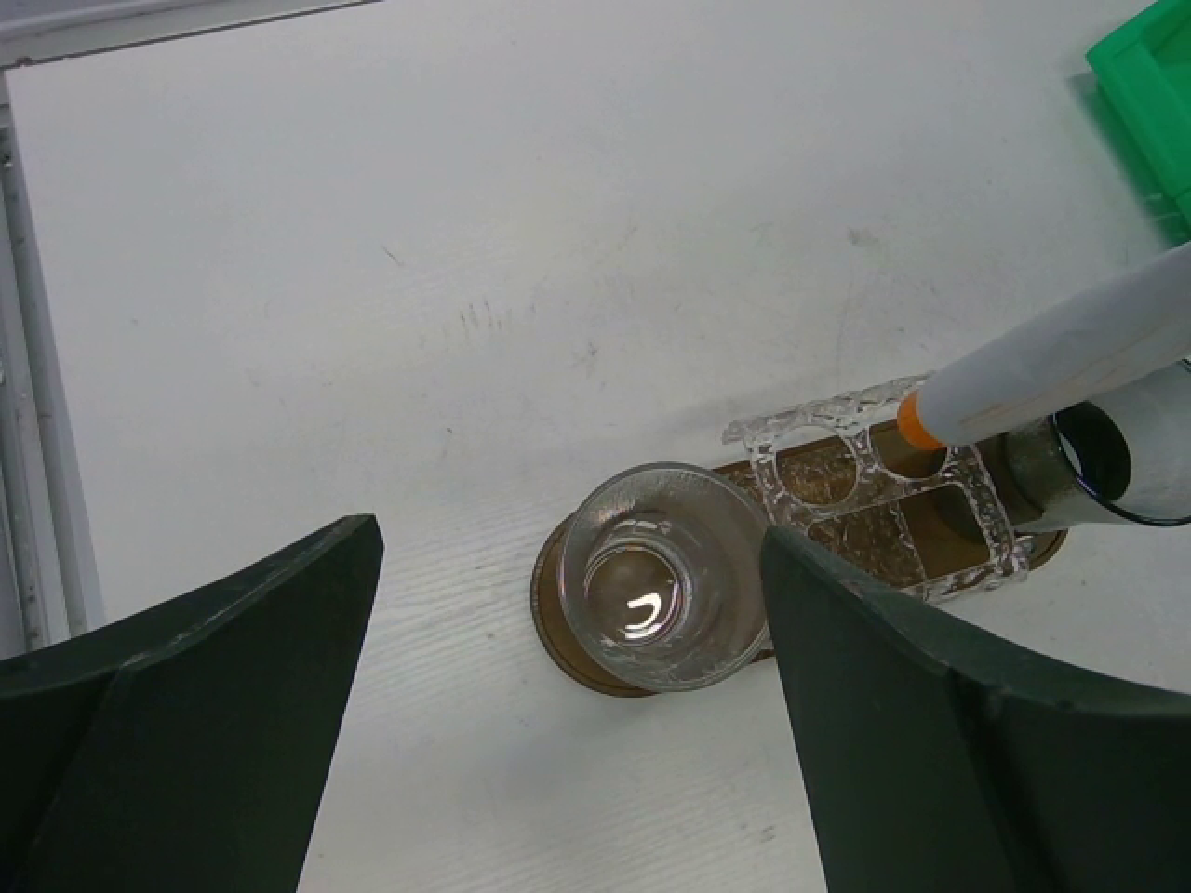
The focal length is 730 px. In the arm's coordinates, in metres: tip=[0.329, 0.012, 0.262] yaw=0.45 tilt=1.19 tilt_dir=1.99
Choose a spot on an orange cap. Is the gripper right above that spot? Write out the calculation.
Orange cap: at (912, 426)
Going straight down, the gripper lands at: (553, 600)
Error right in the image ≈ 0.135 m
Error up in the image ≈ 0.067 m
Image right, in the arm's axes = (cos(yaw), sin(yaw)) = (cos(0.45), sin(0.45)) = (0.900, 0.435)
Image up, in the arm's axes = (-sin(yaw), cos(yaw)) = (-0.435, 0.900)
Move = error right × image right + error up × image up = 0.135 × (0.900, 0.435) + 0.067 × (-0.435, 0.900) = (0.092, 0.119) m
New position = tip + move = (0.329, 0.012) + (0.092, 0.119) = (0.421, 0.131) m
Length of the move = √(0.092² + 0.119²) = 0.150 m
Lined up (within 0.02 m)? 0.150 ≥ 0.02, so no
